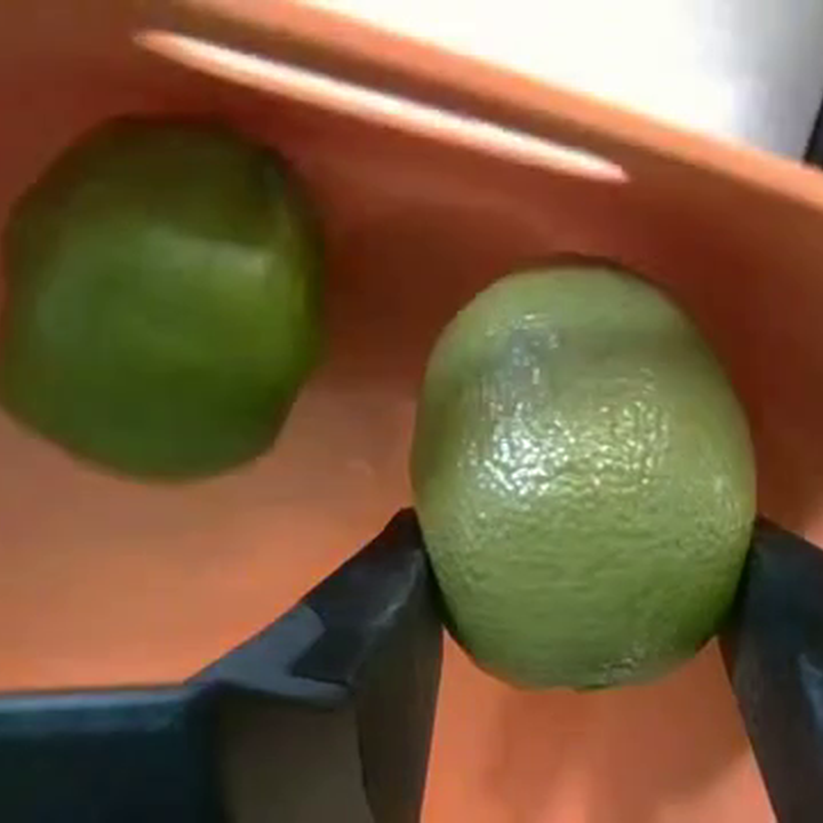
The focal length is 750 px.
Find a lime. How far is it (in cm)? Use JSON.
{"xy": [579, 467], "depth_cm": 8.1}
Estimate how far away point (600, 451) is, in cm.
8.2
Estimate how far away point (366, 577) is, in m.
0.080
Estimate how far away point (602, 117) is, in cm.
6.5
